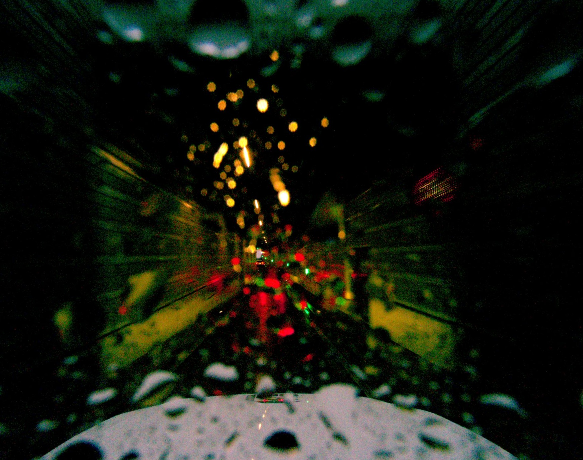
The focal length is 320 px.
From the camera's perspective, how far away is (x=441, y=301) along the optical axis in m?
4.86

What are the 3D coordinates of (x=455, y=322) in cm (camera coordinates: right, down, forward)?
(224, 125, 446)

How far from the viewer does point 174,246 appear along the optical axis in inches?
306

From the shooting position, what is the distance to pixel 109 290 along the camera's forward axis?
452 cm

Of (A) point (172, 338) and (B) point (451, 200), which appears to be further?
(A) point (172, 338)

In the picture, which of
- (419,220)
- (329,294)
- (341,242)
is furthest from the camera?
(329,294)

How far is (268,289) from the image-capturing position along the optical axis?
74.1 ft

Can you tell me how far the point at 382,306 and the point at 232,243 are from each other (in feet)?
46.7

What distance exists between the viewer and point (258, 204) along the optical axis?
1695 cm

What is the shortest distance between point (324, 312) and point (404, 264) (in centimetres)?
559

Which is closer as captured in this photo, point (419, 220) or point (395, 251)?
point (419, 220)

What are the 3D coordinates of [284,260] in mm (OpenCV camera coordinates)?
(-484, 2188, 23071)

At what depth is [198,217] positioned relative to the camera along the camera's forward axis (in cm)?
1067

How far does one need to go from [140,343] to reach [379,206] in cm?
578

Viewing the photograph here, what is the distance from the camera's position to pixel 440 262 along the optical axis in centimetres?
491

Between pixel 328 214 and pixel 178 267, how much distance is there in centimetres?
741

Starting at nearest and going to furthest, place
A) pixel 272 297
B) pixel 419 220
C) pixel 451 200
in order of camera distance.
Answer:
pixel 451 200 → pixel 419 220 → pixel 272 297

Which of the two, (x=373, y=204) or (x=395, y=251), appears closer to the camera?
(x=395, y=251)

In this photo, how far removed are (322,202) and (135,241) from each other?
1050 cm

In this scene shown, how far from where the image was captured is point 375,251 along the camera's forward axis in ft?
25.7

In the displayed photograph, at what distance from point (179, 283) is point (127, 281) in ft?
10.0

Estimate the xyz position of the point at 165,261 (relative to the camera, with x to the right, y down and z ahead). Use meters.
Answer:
(-2.85, 0.71, 7.09)

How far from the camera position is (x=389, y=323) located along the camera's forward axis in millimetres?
6837
